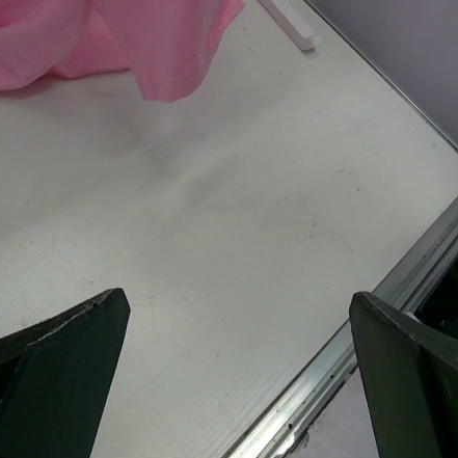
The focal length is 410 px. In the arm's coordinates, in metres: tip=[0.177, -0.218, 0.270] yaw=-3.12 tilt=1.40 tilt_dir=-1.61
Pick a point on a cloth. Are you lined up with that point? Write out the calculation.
Cloth: at (18, 41)
Spot straight below the gripper: (145, 401)
Offset right in the picture: about -0.176 m
Offset up in the picture: about 0.318 m
Picture right, in the arm's axes = (cos(yaw), sin(yaw)) = (cos(-3.12), sin(-3.12)) = (-1.000, -0.022)
Picture up, in the arm's axes = (-sin(yaw), cos(yaw)) = (0.022, -1.000)
Move = offset right * picture right + offset up * picture up = -0.176 * (-1.000, -0.022) + 0.318 * (0.022, -1.000) = (0.183, -0.314) m
Goal = tip + move = (0.177, -0.218) + (0.183, -0.314) = (0.360, -0.532) m
Length of the move = sqrt(0.183^2 + (-0.314)^2) = 0.363 m
Lined up (within 0.02 m)? 0.363 >= 0.02, so no
